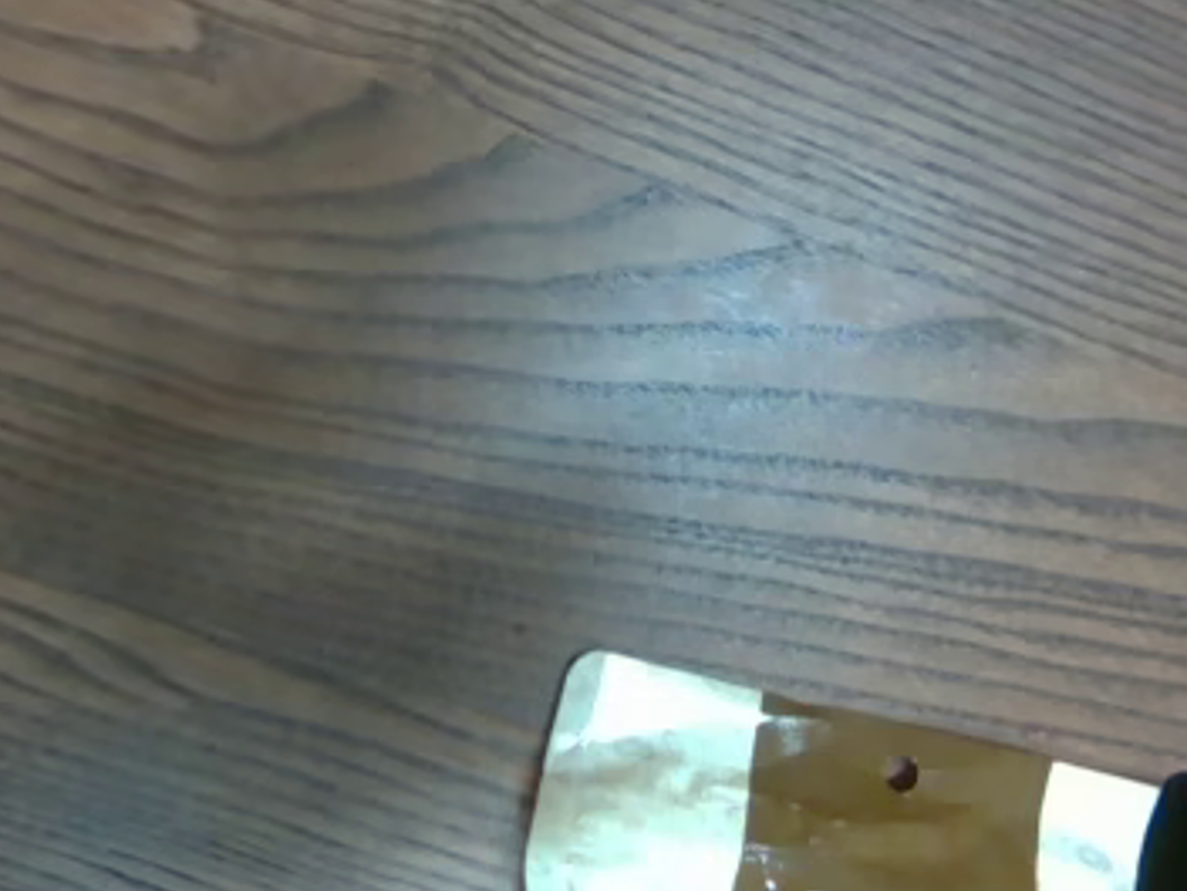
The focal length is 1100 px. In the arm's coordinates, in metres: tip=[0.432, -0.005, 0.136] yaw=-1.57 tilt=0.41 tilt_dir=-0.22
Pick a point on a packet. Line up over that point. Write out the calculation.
Packet: pixel (804, 838)
Where the gripper would land: (479, 563)
Gap right in the image ≈ 0.073 m
Gap up in the image ≈ -0.063 m
Image right, in the arm's axes = (cos(yaw), sin(yaw)) = (cos(-1.57), sin(-1.57)) = (0.001, -1.000)
Image up, in the arm's axes = (-sin(yaw), cos(yaw)) = (1.000, 0.001)
Move = gap right × image right + gap up × image up = 0.073 × (0.001, -1.000) + (-0.063) × (1.000, 0.001) = (-0.063, -0.073) m
New position = tip + move = (0.432, -0.005) + (-0.063, -0.073) = (0.369, -0.078) m
Distance to move = √((-0.063)² + (-0.073)²) = 0.096 m
Lined up to begin with (within 0.02 m)? 0.096 ≥ 0.02, so no
